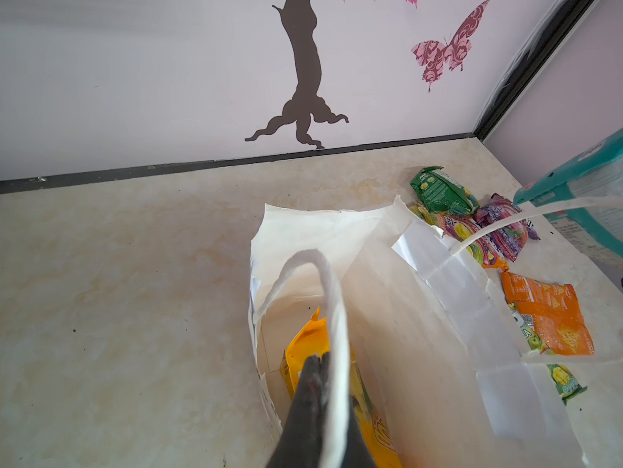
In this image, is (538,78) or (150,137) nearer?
(150,137)

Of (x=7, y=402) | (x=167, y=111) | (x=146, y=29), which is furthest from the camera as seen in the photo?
(x=167, y=111)

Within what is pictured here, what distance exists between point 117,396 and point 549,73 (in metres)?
1.070

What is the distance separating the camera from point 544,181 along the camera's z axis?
0.204m

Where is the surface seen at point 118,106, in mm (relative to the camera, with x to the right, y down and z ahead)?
(-319, -198, 431)

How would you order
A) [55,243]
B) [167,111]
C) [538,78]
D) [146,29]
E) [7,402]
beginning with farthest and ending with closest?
[538,78], [167,111], [55,243], [146,29], [7,402]

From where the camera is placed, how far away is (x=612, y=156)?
15.8 centimetres

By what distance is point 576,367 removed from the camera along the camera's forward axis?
451 millimetres

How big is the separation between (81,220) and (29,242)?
0.067 metres

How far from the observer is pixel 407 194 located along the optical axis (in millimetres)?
600

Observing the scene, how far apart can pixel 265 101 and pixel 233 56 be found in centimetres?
9.7

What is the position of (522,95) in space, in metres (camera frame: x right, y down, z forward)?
(0.593, -0.364, 0.707)

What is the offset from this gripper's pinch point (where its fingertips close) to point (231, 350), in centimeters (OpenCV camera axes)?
(-11.3, 10.5, 27.7)

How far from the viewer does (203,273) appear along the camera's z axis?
42.2cm

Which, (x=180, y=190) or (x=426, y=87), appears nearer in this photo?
(x=180, y=190)

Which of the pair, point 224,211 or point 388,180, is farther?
point 388,180

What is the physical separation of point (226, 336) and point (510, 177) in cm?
79.6

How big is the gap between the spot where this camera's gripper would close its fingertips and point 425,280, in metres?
0.153

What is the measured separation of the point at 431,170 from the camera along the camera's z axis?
0.607 meters

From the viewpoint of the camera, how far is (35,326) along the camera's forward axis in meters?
0.348

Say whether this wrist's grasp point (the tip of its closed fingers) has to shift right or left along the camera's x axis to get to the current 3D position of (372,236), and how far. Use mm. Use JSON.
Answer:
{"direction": "right", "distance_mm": 54}

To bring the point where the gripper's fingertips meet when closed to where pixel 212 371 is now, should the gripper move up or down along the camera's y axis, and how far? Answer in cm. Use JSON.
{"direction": "down", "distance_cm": 12.4}

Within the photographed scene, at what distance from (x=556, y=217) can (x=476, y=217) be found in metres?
0.424

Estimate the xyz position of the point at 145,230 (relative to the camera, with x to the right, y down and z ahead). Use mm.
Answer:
(-277, -6, 442)

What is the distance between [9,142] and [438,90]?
2.856 ft

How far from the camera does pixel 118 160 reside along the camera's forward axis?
19.57 inches

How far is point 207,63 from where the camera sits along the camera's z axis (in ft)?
1.414
